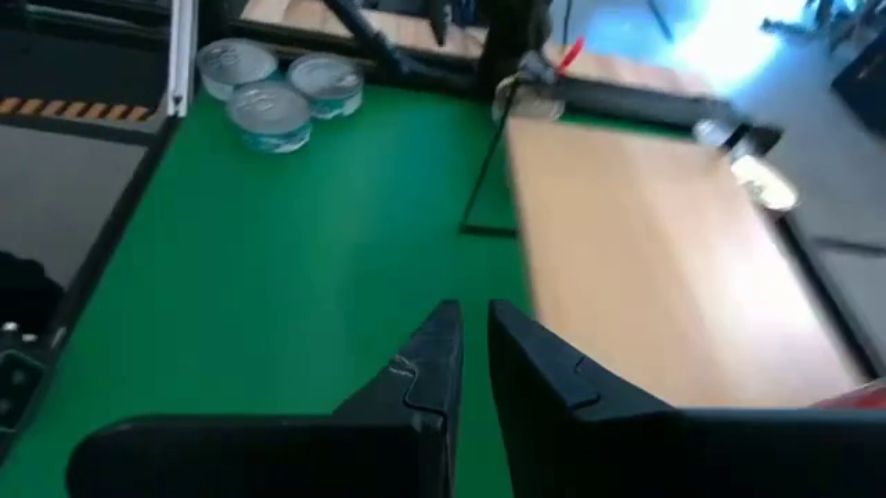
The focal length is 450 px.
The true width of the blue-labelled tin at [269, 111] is 7.9 centimeters.
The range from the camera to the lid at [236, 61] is 51.3 centimeters.
